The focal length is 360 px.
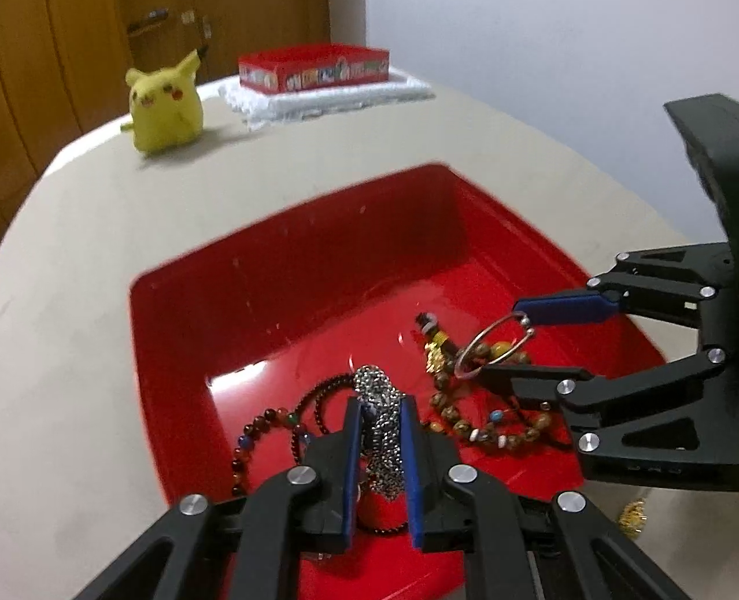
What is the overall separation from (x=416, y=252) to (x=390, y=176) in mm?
69

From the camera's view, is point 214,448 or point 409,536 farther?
point 214,448

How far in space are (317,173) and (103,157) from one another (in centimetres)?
52.3

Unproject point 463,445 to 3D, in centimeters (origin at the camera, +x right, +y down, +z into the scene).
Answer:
(5.5, 8.6, 19.1)

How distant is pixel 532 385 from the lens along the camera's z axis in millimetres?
135

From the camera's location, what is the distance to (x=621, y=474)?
0.08 m

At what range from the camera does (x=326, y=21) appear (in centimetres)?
203.2

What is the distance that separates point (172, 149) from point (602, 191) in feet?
2.16

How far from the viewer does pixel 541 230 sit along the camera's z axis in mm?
323

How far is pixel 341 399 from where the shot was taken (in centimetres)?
21.5

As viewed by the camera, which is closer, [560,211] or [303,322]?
[303,322]

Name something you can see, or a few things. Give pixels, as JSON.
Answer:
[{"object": "silver chain", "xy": [383, 431]}]

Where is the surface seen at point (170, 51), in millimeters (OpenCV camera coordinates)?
(-1175, -1474, 1448)

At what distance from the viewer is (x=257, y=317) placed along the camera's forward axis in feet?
0.83

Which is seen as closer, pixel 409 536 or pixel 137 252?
pixel 409 536

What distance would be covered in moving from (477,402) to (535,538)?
0.15 metres

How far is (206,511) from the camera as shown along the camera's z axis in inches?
2.42

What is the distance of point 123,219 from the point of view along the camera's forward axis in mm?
360
